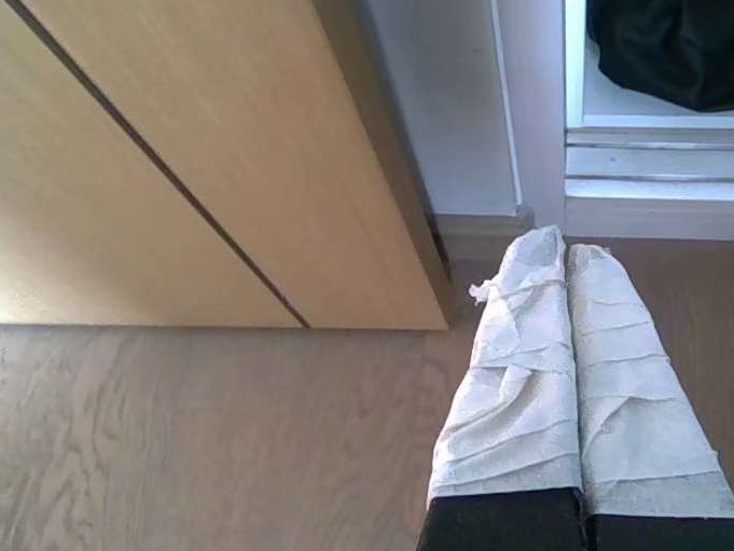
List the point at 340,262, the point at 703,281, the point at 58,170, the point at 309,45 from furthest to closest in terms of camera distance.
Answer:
the point at 703,281 → the point at 340,262 → the point at 58,170 → the point at 309,45

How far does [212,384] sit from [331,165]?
0.416 meters

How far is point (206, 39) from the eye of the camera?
0.392m

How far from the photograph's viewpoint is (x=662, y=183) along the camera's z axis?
71.9 cm

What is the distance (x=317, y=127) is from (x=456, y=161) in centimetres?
24.8

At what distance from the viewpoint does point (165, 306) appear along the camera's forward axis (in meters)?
0.779

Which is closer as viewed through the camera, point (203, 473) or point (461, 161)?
point (461, 161)

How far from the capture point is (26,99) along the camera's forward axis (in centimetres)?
46.8

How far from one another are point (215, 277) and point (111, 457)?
0.268 metres

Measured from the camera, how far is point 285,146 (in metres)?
0.475

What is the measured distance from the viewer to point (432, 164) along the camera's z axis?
67.7 centimetres

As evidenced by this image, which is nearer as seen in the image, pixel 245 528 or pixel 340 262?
pixel 340 262

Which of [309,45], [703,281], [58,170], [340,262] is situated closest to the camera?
[309,45]

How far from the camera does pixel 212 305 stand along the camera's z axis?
76.3 cm

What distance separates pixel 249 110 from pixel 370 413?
16.14 inches

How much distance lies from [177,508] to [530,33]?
58.6 cm

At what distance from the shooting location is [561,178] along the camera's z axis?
69.5 cm

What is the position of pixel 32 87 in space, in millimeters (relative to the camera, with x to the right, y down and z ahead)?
(-194, -111, 456)

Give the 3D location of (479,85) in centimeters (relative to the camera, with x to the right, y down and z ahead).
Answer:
(9.2, -15.5, 56.6)

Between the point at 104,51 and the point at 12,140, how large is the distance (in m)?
0.137

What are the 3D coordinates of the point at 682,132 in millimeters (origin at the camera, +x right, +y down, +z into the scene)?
(351, -161, 737)

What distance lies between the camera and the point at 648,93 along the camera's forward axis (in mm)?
704

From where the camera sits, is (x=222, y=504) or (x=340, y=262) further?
(x=222, y=504)
